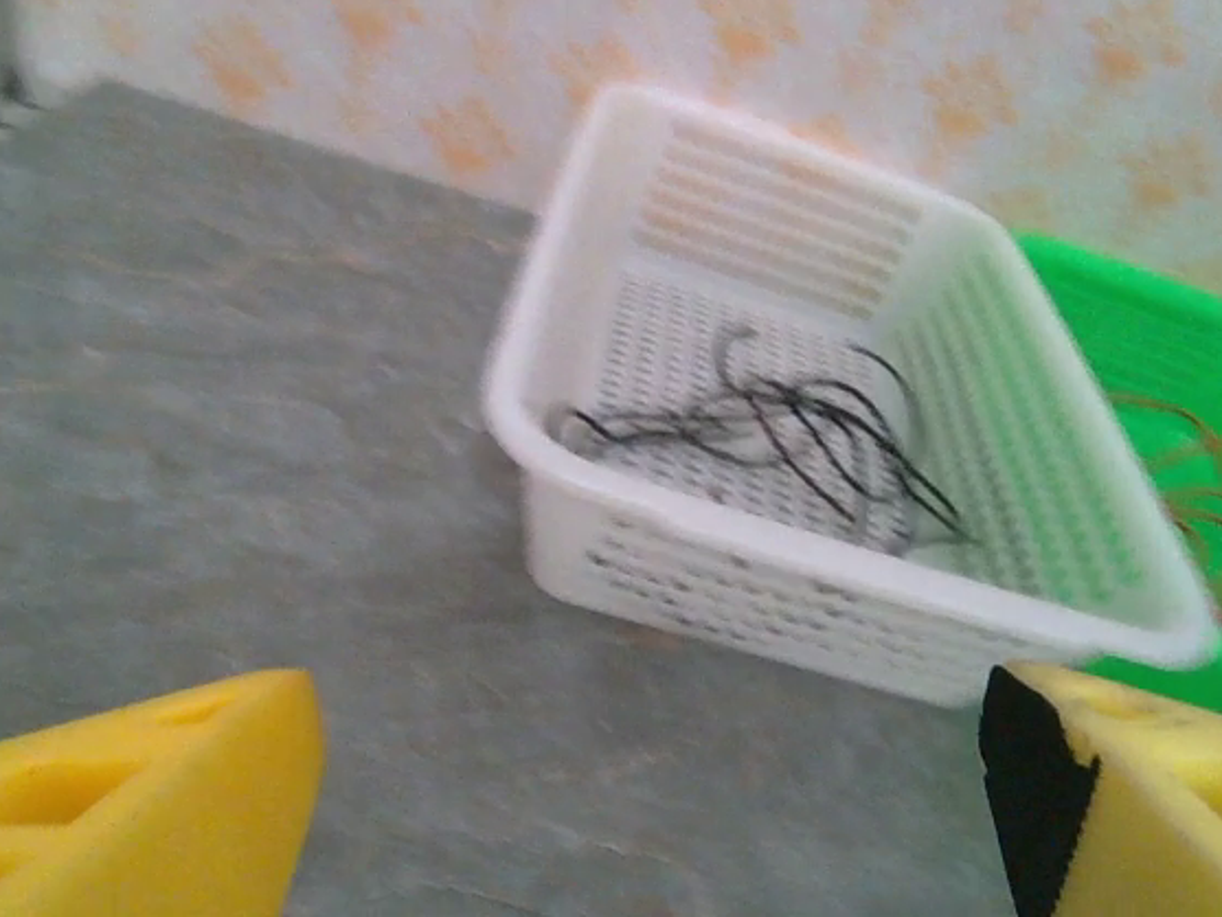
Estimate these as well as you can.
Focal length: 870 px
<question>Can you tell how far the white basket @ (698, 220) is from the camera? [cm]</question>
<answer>about 54.5 cm</answer>
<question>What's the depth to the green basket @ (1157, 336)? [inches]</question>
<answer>about 23.2 in</answer>
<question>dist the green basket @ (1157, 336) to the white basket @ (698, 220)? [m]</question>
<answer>about 0.329 m</answer>
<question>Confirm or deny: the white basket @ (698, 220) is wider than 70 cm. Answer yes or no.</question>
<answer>no</answer>
